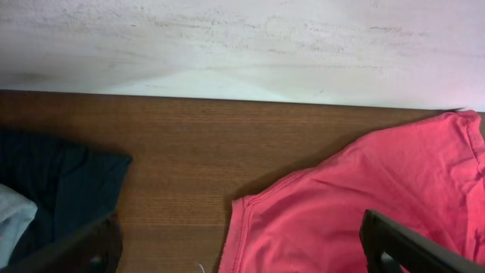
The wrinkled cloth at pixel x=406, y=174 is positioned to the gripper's right.
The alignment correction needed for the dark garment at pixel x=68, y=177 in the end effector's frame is 15.6 centimeters to the left and 5.6 centimeters down.
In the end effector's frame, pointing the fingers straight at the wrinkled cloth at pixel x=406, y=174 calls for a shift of 21.1 centimeters to the right and 10.9 centimeters down.
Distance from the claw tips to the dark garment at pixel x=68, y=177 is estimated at 19.8 centimeters.
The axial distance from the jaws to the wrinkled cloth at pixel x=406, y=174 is 19.1 centimeters.
